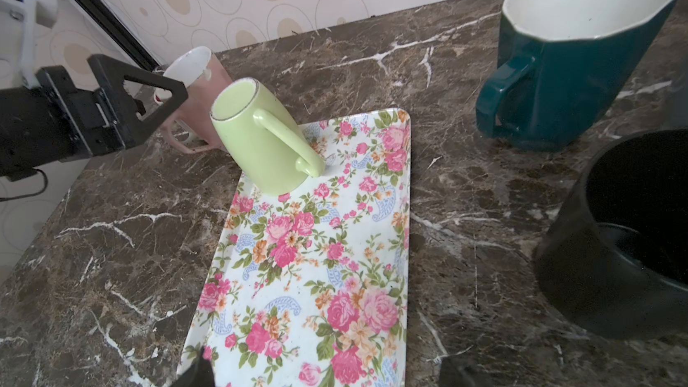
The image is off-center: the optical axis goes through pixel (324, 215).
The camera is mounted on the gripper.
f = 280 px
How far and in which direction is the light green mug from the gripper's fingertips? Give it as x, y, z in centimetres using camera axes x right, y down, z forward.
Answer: (-6.9, -12.8, 17.0)
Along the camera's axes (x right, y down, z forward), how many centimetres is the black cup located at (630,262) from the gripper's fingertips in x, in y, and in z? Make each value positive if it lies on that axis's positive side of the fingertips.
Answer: (12.7, -3.1, 2.1)
